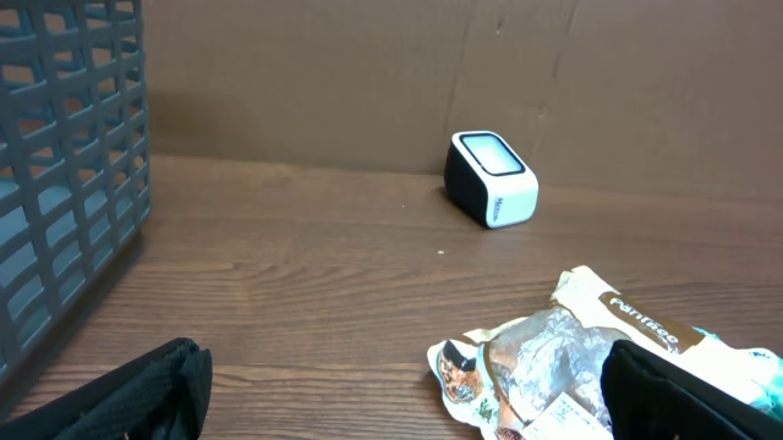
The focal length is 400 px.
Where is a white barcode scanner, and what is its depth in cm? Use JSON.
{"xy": [491, 181], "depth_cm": 49.2}
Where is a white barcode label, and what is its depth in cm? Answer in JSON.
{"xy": [564, 422], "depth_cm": 24.8}
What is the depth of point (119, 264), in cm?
34.9
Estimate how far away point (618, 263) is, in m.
0.480
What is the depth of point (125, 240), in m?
0.326
